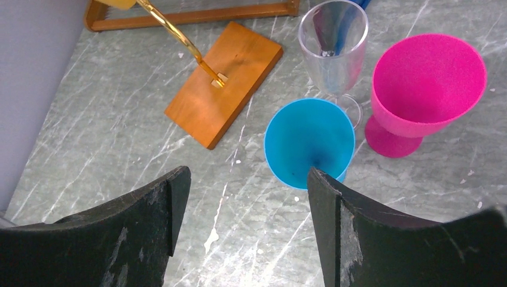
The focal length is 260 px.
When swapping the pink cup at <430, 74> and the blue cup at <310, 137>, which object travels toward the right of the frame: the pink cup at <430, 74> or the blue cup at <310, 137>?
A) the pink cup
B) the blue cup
B
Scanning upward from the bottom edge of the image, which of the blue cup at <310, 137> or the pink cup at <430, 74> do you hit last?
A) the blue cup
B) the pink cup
B
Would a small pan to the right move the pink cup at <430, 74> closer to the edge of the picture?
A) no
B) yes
A
